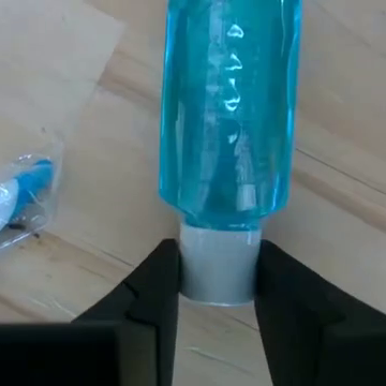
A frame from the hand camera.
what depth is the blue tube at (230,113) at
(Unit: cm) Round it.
Approx. 8cm
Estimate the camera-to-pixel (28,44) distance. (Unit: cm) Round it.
Approx. 10cm
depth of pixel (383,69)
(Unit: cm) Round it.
Approx. 10cm
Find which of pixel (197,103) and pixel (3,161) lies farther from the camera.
Pixel (3,161)
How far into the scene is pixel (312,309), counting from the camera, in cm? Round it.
Approx. 6cm
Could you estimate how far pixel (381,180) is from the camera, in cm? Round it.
Approx. 10cm
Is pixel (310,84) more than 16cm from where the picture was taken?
No
